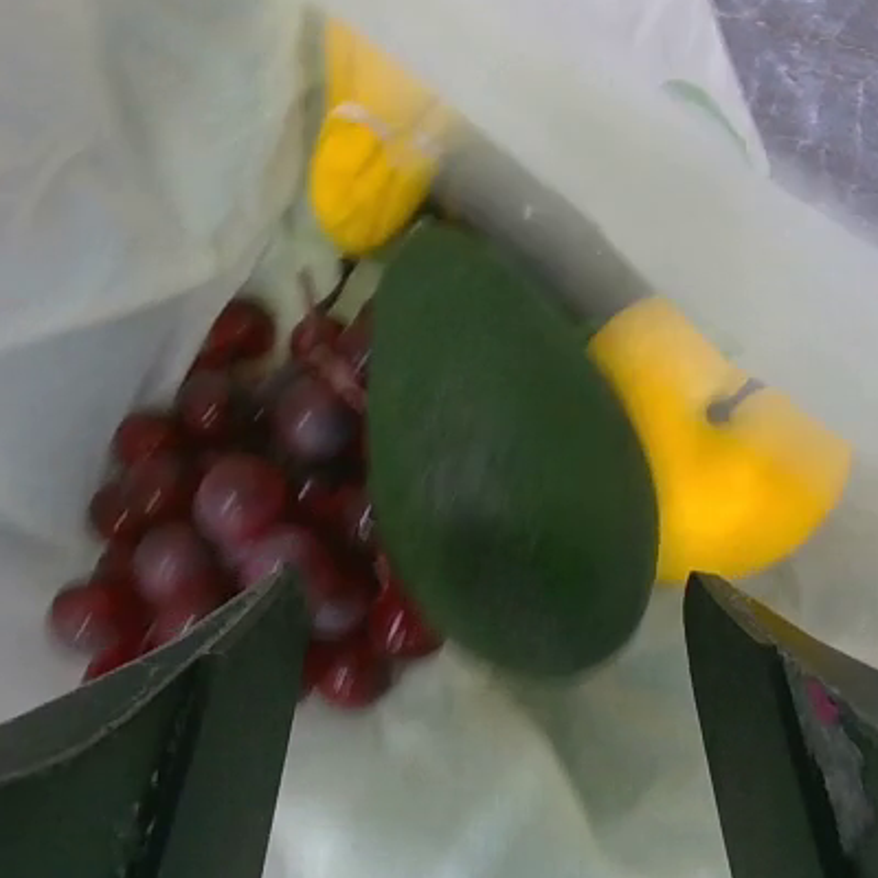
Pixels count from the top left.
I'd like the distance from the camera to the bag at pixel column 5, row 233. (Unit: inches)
8 in
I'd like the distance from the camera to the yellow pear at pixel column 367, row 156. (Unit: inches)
9 in
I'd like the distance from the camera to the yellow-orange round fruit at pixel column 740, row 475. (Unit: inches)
8 in
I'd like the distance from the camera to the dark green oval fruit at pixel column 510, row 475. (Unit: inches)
7 in
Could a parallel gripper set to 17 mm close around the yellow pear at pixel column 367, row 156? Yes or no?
no
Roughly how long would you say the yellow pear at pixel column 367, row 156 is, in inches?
2 in
